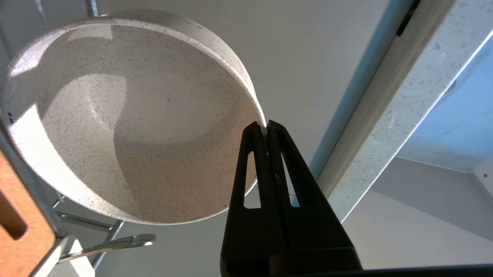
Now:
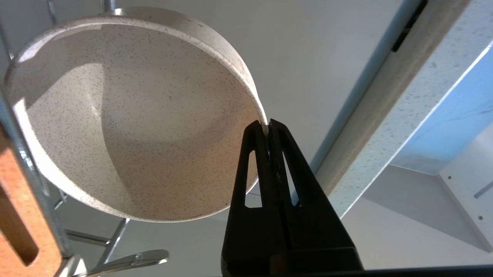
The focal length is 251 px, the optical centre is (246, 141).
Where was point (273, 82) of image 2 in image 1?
[269, 72]
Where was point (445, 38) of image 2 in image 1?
[448, 16]
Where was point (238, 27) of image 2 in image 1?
[229, 18]
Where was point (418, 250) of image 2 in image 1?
[446, 252]
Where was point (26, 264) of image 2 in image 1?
[14, 238]
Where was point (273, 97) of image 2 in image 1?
[270, 88]
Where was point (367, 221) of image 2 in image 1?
[388, 220]
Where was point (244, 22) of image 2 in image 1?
[235, 12]
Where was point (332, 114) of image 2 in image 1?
[333, 104]
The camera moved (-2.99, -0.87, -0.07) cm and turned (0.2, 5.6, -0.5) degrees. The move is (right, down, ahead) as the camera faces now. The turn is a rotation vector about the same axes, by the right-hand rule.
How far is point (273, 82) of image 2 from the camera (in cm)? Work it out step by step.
In image 1: (269, 72)
Lens distortion: small
Without the rotation = (269, 72) rotated by (-0.2, -5.6, 0.5) degrees = (245, 73)
Disparity in x = 245 - 273 = -28 px
Pixels from centre = 245 - 246 = -1 px
Depth = (focal length * move right - pixels from centre * move ahead) / disparity = (251 * (-2.99) - (-1) * (-0.07)) / (-28) = (-750.49 - 0.07) / (-28) = -750.56 / (-28) = 26.8 cm
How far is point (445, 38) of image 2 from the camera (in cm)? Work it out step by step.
In image 1: (448, 16)
Lens distortion: small
Without the rotation = (448, 16) rotated by (-0.2, -5.6, 0.5) degrees = (411, 27)
Disparity in x = 411 - 445 = -34 px
Pixels from centre = 411 - 246 = 165 px
Depth = (focal length * move right - pixels from centre * move ahead) / disparity = (251 * (-2.99) - 165 * (-0.07)) / (-34) = (-750.49 - (-11.55)) / (-34) = -738.94 / (-34) = 21.7 cm
